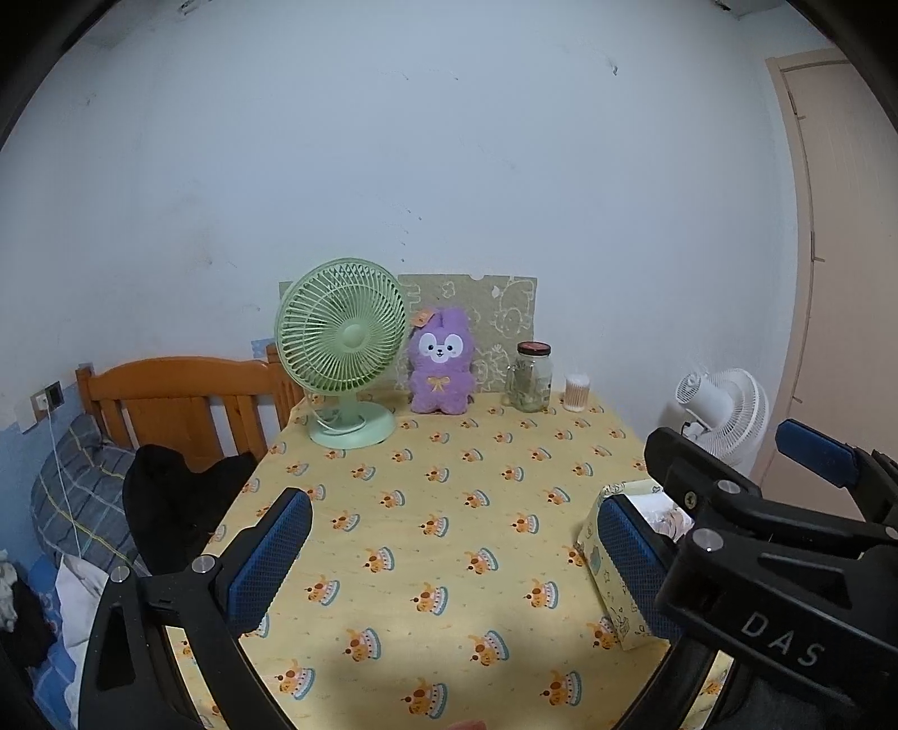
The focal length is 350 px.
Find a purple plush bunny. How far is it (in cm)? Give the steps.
Location: (441, 368)
Edges: (439, 309), (443, 413)
Apparent span = √((443 - 439)² + (413 - 309)²) = 104 px
Actual span ≈ 22.2 cm
Distance from the camera = focal length × actual span / apparent span = 350 × 22.2 / 104 = 74.7 cm
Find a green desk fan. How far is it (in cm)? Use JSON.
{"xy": [342, 350], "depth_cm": 48.1}
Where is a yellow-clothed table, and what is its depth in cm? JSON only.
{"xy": [449, 505], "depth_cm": 45.3}
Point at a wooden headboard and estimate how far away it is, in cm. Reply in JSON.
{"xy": [179, 393], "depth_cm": 72.9}
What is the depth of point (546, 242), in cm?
70.7
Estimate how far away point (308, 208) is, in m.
0.636
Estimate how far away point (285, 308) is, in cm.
42.9
